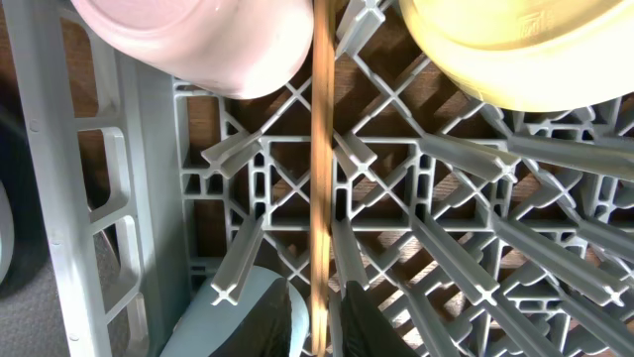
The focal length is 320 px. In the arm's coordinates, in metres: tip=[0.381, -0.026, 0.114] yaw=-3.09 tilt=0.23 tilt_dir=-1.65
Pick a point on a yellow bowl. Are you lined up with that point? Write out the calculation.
Yellow bowl: pixel (536, 55)
Spot straight below the gripper: (310, 208)
Offset right in the image ≈ 0.072 m
Offset up in the image ≈ 0.071 m
Image right, in the arm's axes = (cos(yaw), sin(yaw)) = (cos(-3.09), sin(-3.09)) = (-0.999, -0.052)
Image up, in the arm's axes = (-sin(yaw), cos(yaw)) = (0.052, -0.999)
Move = offset right * image right + offset up * image up = 0.072 * (-0.999, -0.052) + 0.071 * (0.052, -0.999) = (-0.068, -0.075) m
New position = tip + move = (0.381, -0.026) + (-0.068, -0.075) = (0.313, -0.101) m
Length of the move = sqrt((-0.068)^2 + (-0.075)^2) = 0.101 m
Lined up (within 0.02 m)? 0.101 >= 0.02, so no
